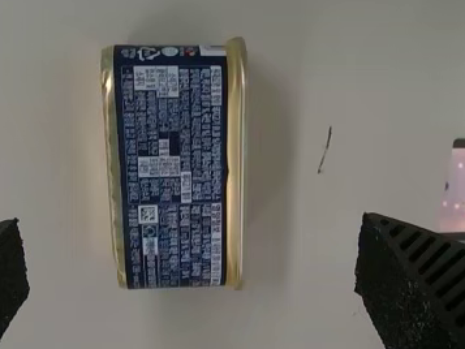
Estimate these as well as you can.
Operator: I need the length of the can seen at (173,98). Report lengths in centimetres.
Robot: 8.9 centimetres
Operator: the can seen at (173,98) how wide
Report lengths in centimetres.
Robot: 4.9 centimetres
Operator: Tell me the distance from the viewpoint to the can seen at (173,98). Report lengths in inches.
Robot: 7.0 inches
